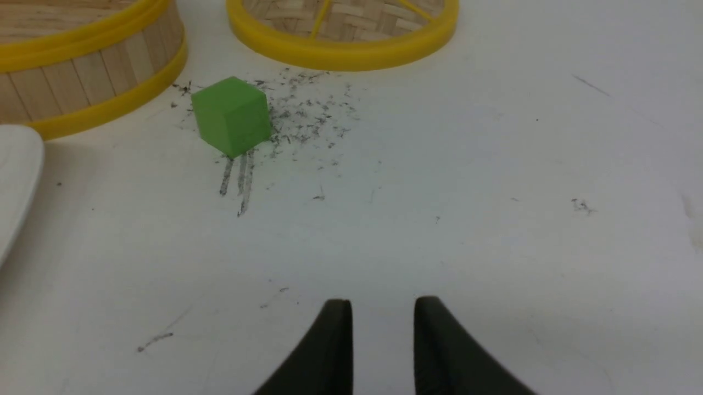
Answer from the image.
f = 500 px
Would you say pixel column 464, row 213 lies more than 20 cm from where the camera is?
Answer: yes
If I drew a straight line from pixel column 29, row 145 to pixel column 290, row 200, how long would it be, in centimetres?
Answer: I get 15.7 cm.
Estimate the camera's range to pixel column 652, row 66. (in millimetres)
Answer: Estimated at 427 mm.
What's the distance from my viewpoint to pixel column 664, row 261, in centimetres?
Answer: Roughly 27.4 cm from the viewpoint.
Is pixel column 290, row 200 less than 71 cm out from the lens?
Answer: yes
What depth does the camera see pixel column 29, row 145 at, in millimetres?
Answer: 296 mm from the camera.
